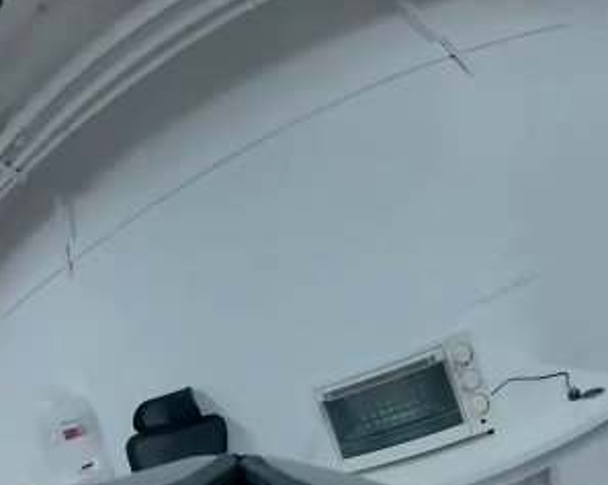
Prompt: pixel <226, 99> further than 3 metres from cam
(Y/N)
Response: N

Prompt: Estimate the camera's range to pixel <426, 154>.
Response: ~1.34 metres

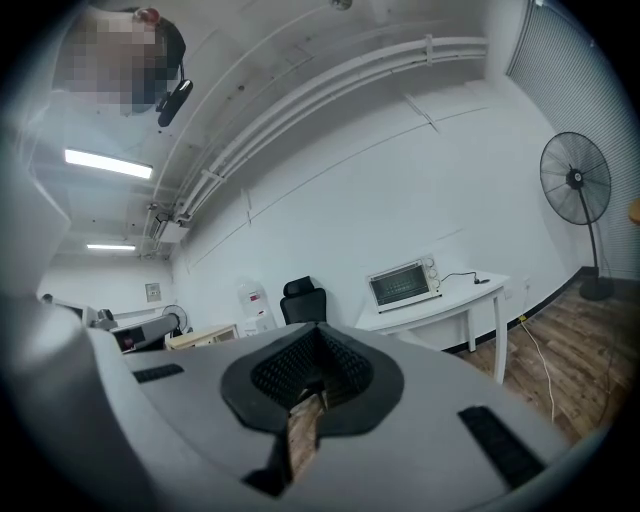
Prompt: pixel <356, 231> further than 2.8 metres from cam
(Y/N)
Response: N

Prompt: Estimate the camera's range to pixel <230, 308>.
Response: ~2.16 metres

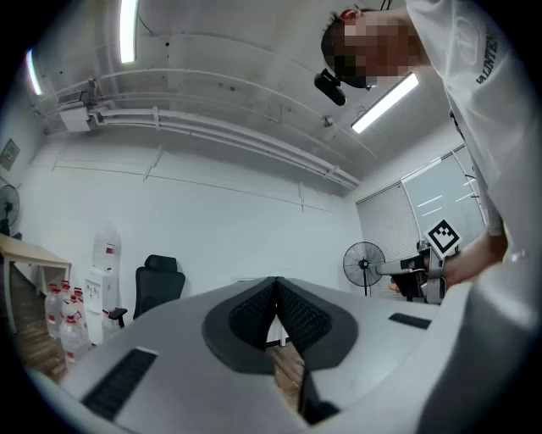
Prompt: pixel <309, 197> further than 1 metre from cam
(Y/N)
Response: Y

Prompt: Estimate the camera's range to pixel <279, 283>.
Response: ~0.10 metres

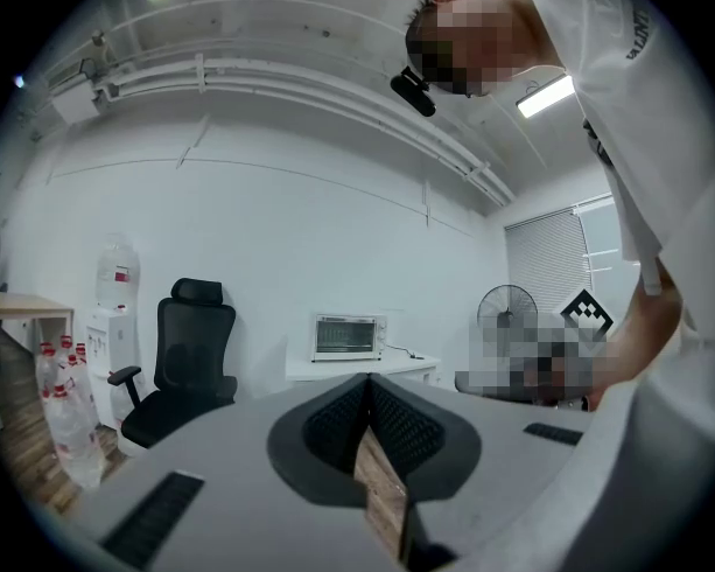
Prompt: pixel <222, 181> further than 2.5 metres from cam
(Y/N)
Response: N

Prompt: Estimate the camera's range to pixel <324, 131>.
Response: ~1.48 metres

